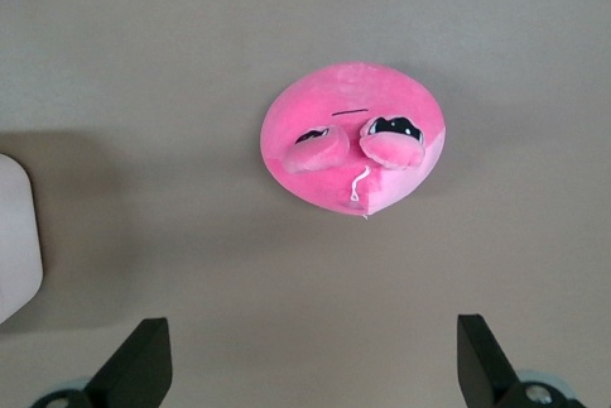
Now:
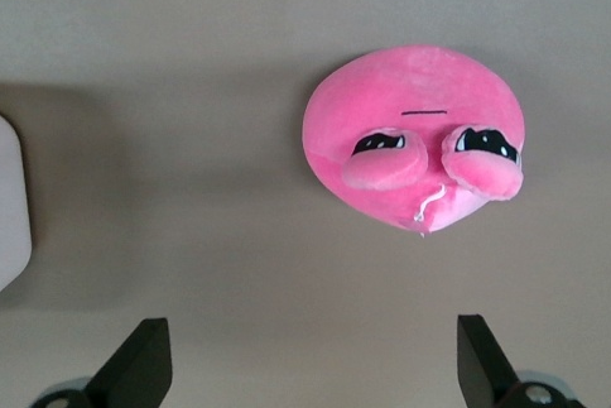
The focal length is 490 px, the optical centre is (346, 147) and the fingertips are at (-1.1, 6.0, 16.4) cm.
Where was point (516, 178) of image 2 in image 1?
[418, 150]
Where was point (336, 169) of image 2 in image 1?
[285, 167]
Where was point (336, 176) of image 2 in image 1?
[286, 172]
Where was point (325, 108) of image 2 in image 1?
[274, 119]
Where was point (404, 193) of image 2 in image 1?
[339, 178]
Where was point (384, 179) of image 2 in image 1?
[310, 159]
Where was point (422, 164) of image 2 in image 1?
[342, 147]
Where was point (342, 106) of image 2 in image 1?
[286, 115]
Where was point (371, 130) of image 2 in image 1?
[307, 130]
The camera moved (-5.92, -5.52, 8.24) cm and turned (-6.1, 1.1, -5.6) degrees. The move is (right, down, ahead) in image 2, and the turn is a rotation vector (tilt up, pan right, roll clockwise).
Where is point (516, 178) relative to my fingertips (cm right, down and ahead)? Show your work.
In image 1: (418, 150)
Lens distortion: small
Corrected for the turn = (418, 150) rotated by (6.1, -1.1, 5.6) degrees = (411, 104)
Disparity in x = 411 - 516 = -105 px
Pixels from centre = 411 - 346 = 65 px
Depth = (focal length · move right - pixels from centre · move ahead) / disparity = (490 · (-5.92) - 65 · 8.24) / (-105) = (-2900.8 - 535.6) / (-105) = -3436.4 / (-105) = 32.7 cm
Right of the camera = (x - centre x) · depth / focal length = (516 - 346) · 32.7 / 490 = 11.3 cm
Down from the camera = (y - centre y) · depth / focal length = (178 - 147) · 32.7 / 490 = 2.1 cm
From the fingertips = (right, down, depth) - fingertips = (11.3, 2.1, 32.7) - (-1.1, 6.0, 16.4) = (12.4, -3.9, 16.3) cm
Is that point where the fingertips would close? no
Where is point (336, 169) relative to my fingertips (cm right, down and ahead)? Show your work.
In image 1: (285, 167)
Lens distortion: small
Corrected for the turn = (285, 167) rotated by (6.1, -1.1, 5.6) degrees = (276, 108)
Disparity in y = 108 - 169 = -61 px
Pixels from centre = 108 - 147 = -39 px
Depth = (focal length · move down - pixels from centre · move ahead) / disparity = (490 · (-5.52) - (-39) · 8.24) / (-61) = (-2704.8 - (-321.36)) / (-61) = -2383.44 / (-61) = 39.1 cm
Right of the camera = (x - centre x) · depth / focal length = (336 - 346) · 39.1 / 490 = -0.8 cm
Down from the camera = (y - centre y) · depth / focal length = (169 - 147) · 39.1 / 490 = 1.8 cm
From the fingertips = (right, down, depth) - fingertips = (-0.8, 1.8, 39.1) - (-1.1, 6.0, 16.4) = (0.3, -4.2, 22.7) cm
Is that point where the fingertips would close? no
